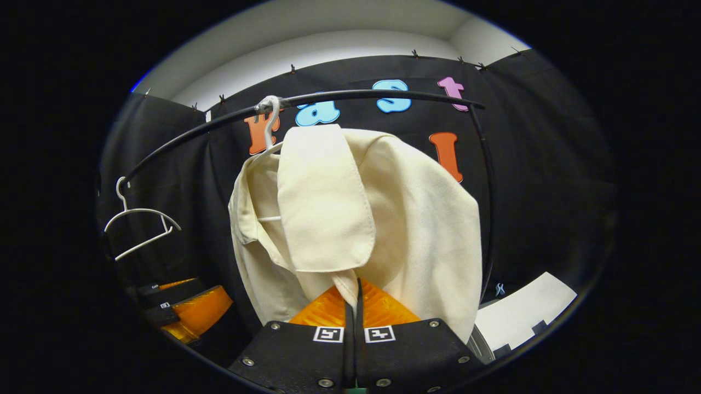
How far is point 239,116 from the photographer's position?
0.640 feet

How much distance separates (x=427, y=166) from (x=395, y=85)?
0.935 meters

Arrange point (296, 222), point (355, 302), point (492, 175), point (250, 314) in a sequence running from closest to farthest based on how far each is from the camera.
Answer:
point (355, 302) < point (296, 222) < point (492, 175) < point (250, 314)

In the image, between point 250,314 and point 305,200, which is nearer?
point 305,200

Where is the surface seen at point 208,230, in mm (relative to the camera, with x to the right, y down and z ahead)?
(-805, 188, 724)

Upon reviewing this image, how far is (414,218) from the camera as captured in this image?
0.416 ft

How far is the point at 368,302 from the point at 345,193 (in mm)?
90

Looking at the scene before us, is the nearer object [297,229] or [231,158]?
[297,229]

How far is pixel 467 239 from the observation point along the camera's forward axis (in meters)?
0.119

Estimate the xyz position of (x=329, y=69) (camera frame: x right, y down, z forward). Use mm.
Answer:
(-136, -896, 760)

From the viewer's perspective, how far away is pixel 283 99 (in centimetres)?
20.3

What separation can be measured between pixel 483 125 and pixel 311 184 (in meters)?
1.099

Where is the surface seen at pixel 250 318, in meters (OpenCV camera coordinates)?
(-0.630, 0.824, 0.693)

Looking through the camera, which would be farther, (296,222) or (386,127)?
(386,127)

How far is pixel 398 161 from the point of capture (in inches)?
5.32

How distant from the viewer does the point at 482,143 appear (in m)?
0.282

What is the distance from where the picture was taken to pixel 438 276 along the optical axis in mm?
120

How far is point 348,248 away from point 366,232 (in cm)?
1.8

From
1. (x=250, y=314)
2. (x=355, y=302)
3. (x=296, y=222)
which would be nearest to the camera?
(x=355, y=302)

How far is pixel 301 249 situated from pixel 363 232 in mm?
46

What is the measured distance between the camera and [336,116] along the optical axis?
798mm

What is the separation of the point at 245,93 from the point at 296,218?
1.292 metres

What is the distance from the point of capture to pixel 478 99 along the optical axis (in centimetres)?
69.3
